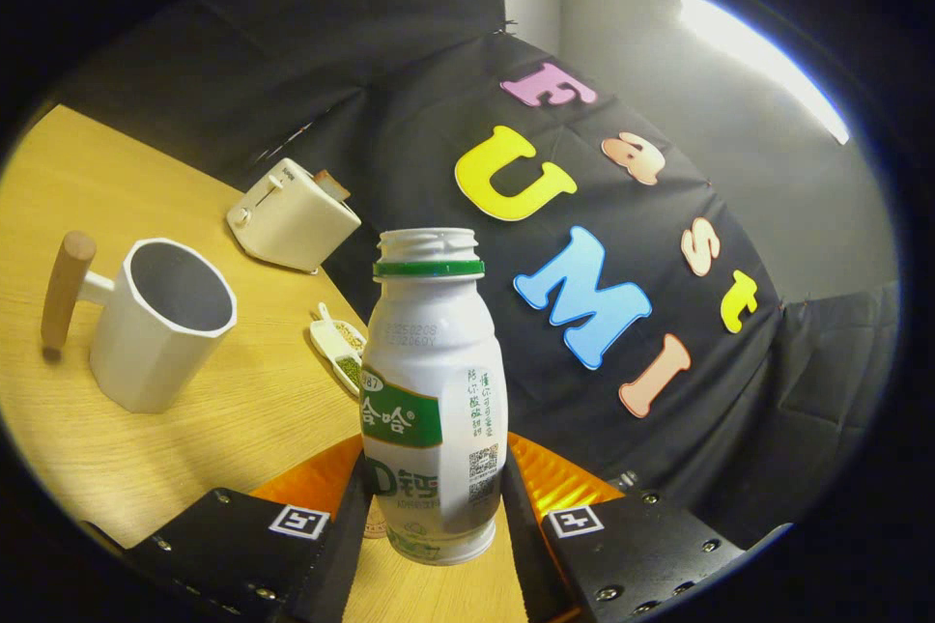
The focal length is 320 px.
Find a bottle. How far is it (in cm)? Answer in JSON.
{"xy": [430, 396], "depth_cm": 9.4}
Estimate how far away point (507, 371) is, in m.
0.81
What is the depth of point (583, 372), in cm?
79.4
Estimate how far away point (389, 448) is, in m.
0.10
